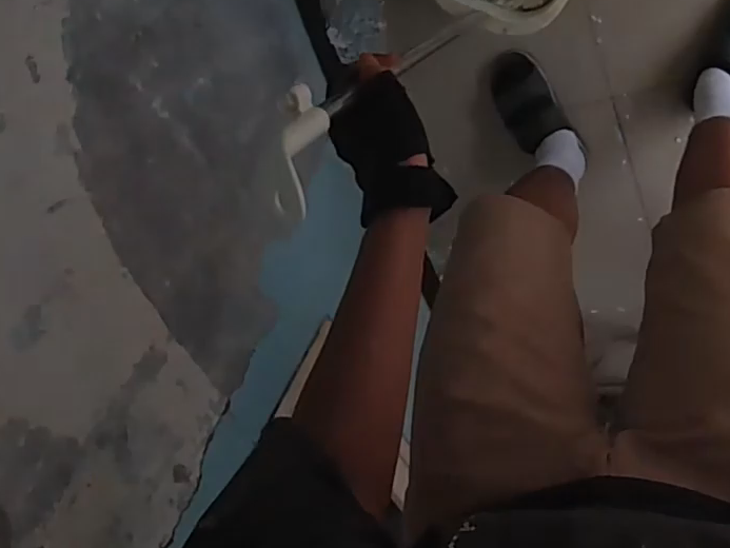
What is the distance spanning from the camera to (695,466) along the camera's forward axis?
0.453 meters

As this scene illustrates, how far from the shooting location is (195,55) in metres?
0.906

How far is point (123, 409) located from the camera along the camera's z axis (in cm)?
72.7

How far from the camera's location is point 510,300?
63.4 cm

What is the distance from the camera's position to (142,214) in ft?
2.659

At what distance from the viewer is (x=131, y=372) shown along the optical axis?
73.9 centimetres

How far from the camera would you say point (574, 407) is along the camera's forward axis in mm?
547

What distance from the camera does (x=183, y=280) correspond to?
2.800 feet

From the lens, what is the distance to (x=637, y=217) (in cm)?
124.6
